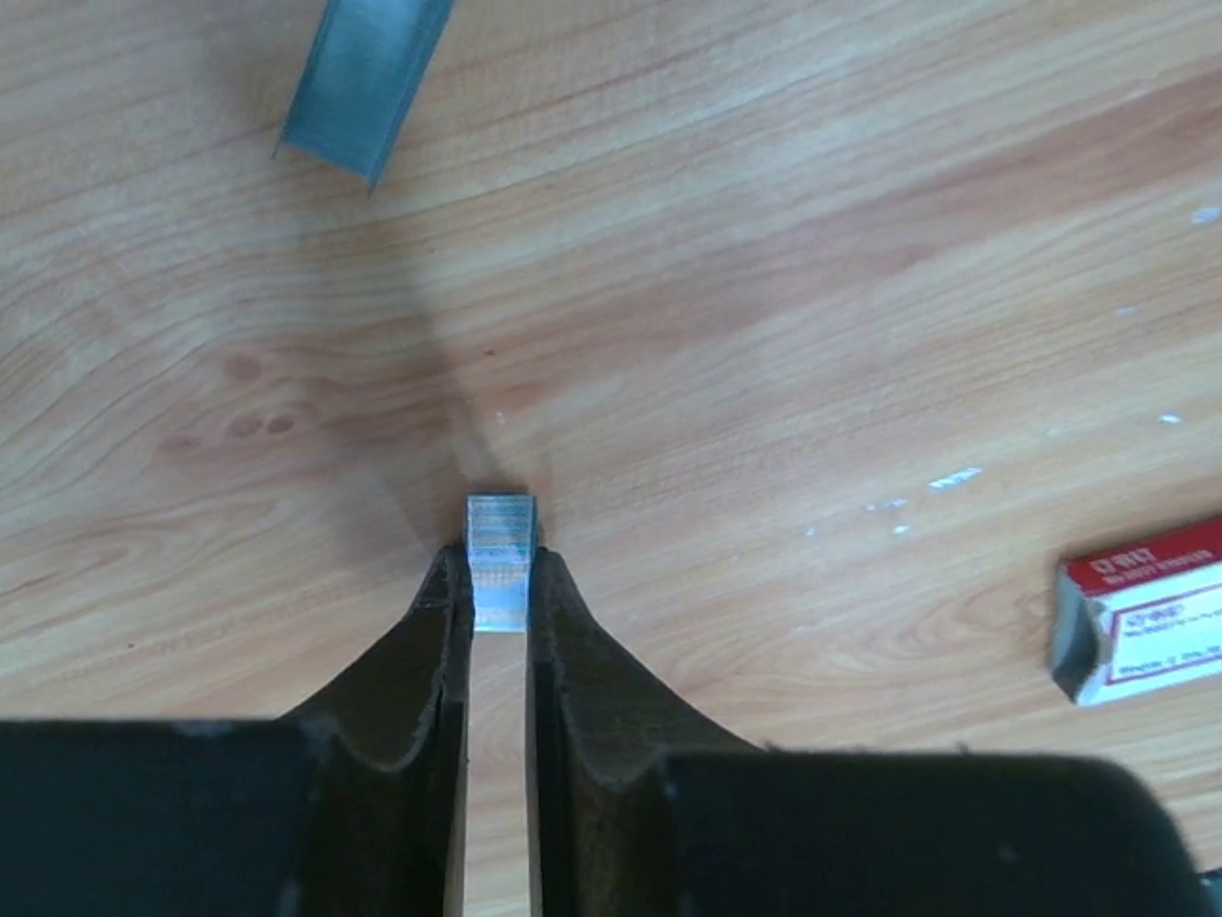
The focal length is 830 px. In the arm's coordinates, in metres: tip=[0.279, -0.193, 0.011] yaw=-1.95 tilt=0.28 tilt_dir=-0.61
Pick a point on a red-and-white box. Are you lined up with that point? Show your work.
Red-and-white box: at (1177, 602)
Spot straight below the gripper: (500, 550)
Error right in the picture ~ 0.133 m
Error up in the picture ~ -0.013 m
Picture right, in the arm's axes = (cos(yaw), sin(yaw)) = (cos(-1.95), sin(-1.95)) = (-0.370, -0.929)
Picture up, in the arm's axes = (-sin(yaw), cos(yaw)) = (0.929, -0.370)
Move = error right * picture right + error up * picture up = 0.133 * (-0.370, -0.929) + (-0.013) * (0.929, -0.370) = (-0.061, -0.119) m
New position = tip + move = (0.279, -0.193) + (-0.061, -0.119) = (0.218, -0.312) m
Length of the move = sqrt((-0.061)**2 + (-0.119)**2) = 0.134 m
Lined up (within 0.02 m)? 0.134 >= 0.02, so no
